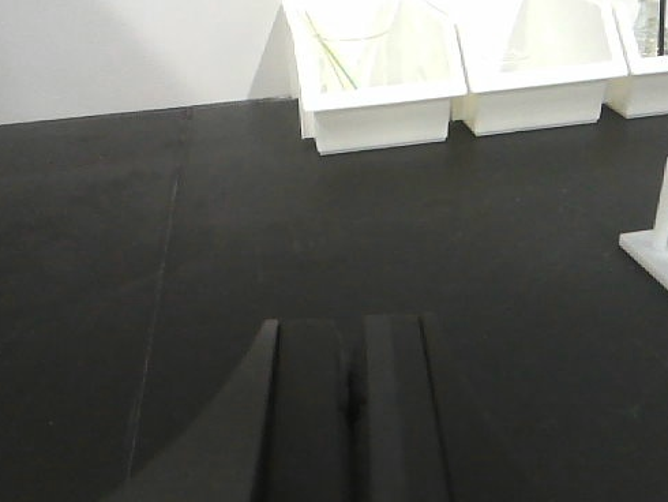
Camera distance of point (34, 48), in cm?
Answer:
about 76.3 centimetres
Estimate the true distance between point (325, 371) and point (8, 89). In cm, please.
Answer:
about 80.6 centimetres
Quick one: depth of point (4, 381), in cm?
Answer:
about 39.8 centimetres
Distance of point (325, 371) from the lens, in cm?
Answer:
about 10.1 centimetres
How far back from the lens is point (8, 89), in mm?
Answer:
about 782 millimetres
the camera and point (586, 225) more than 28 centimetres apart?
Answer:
yep
